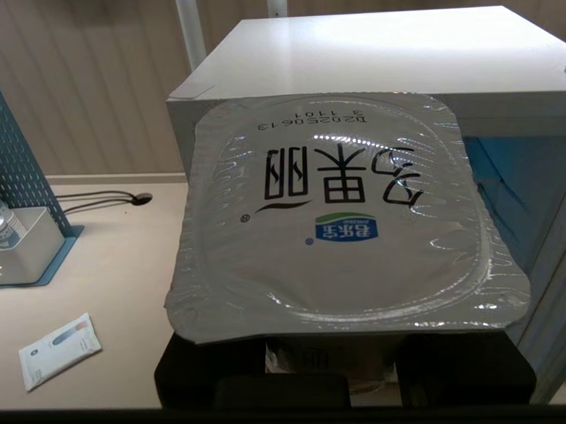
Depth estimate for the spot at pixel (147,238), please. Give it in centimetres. Somewhere near 90.5 centimetres.
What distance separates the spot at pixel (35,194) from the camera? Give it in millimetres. Depth: 842 millimetres.
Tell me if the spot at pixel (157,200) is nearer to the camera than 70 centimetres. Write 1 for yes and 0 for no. 0
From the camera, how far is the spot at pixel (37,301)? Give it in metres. Its depth is about 0.782 metres.
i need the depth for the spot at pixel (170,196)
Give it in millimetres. 1031 millimetres from the camera.
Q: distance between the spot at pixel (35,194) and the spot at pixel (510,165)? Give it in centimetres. Straight line: 90.2 centimetres.
